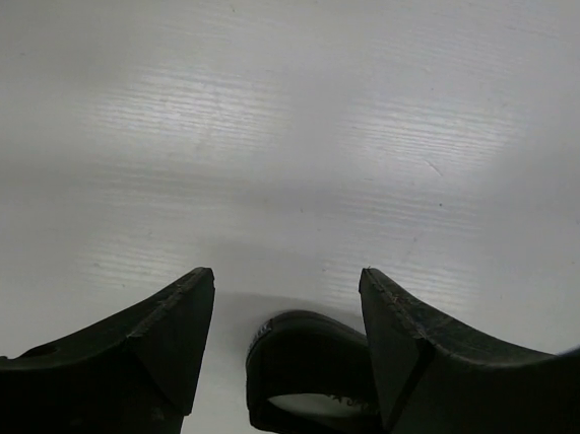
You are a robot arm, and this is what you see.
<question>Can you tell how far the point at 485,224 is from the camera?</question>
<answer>25.0cm</answer>
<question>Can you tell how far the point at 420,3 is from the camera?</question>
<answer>23.1cm</answer>
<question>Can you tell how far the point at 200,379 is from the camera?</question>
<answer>25.6cm</answer>
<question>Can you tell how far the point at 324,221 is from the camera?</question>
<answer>24.6cm</answer>
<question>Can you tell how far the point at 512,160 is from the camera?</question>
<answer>24.5cm</answer>
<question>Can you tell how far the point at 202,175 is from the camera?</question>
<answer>23.9cm</answer>
